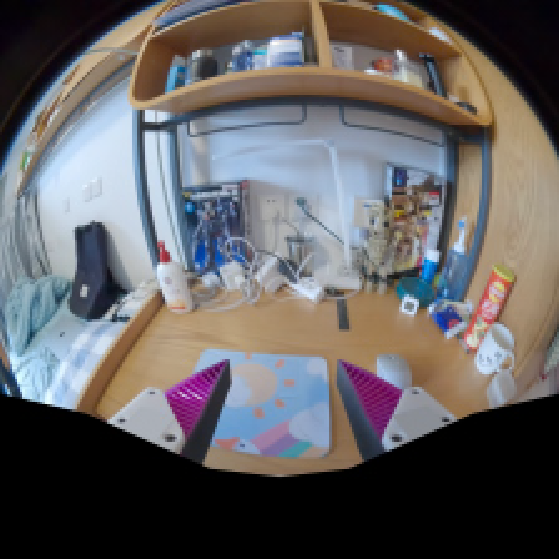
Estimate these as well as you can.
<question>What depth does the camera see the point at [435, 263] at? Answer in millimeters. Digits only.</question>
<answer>528</answer>
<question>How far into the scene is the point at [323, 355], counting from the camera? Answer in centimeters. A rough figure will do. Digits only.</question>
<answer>42</answer>
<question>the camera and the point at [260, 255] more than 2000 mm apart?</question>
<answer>Nope.</answer>
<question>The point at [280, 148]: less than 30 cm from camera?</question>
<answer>Nope.</answer>
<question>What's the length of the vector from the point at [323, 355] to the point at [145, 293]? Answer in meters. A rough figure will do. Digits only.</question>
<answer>0.65</answer>
